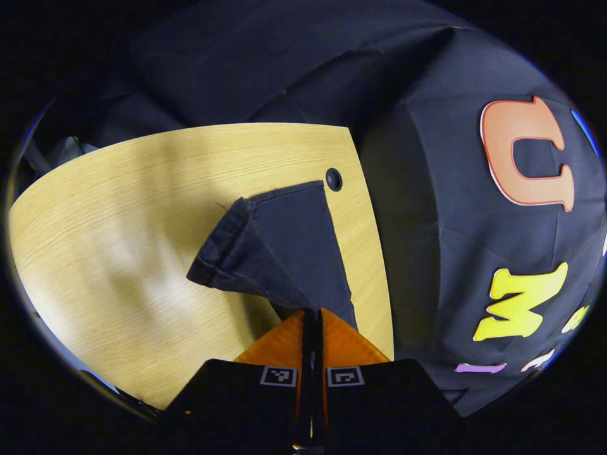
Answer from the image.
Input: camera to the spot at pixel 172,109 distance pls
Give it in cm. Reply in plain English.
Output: I'd estimate 46.3 cm.
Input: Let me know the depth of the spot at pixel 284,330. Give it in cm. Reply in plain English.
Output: Roughly 10.6 cm.
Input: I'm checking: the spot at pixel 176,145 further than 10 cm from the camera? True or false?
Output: true
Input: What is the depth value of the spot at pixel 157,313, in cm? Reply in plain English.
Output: Estimated at 16.9 cm.
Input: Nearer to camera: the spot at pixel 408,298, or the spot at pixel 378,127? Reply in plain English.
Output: The spot at pixel 378,127 is nearer.
